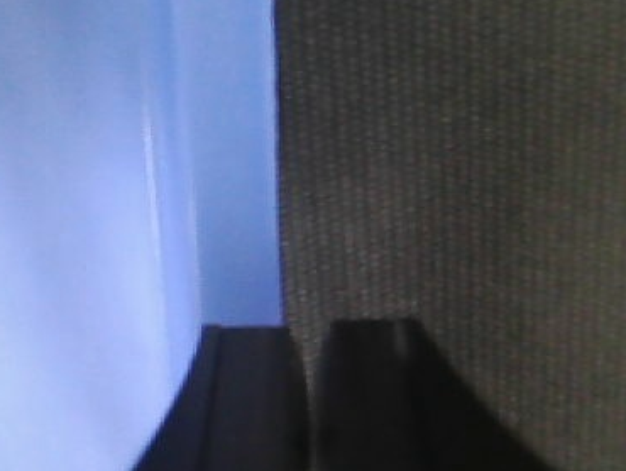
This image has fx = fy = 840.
I want to know how far the spot at (281, 365) is from the camera. Answer: about 9.5 centimeters
what depth is the spot at (386, 419) at Answer: about 8.7 centimeters
What's the camera depth reading for the spot at (46, 251)? Answer: about 14.6 centimeters
20 centimeters — is the spot at (461, 4) closer than that to the camera? (Y/N) Answer: Y
Quick sanity check: the spot at (276, 465) more than 5 centimeters out from the camera? (Y/N) Answer: Y
Determine whether the spot at (80, 171) is located at a distance greater than 31 centimeters from the camera. (Y/N) Answer: N
